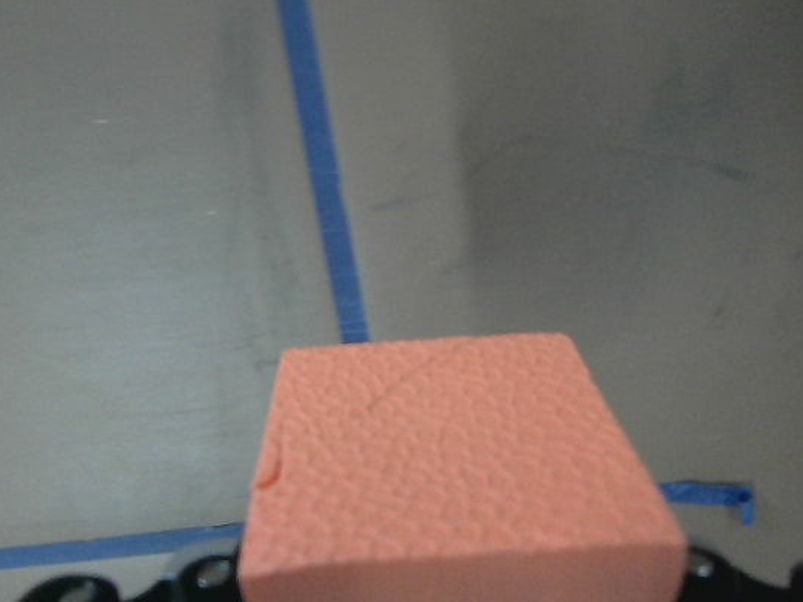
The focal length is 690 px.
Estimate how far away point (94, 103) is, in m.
0.222
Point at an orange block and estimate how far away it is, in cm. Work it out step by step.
Location: (450, 468)
Opposite edges: (257, 468), (644, 468)
Size in the image = 644 - 257 = 387 px
True size ≈ 5.9 cm
Depth = focal length * true size / size in the image = 690 * 5.9 / 387 = 10.5 cm
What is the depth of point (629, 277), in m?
0.234
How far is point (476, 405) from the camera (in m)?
0.121
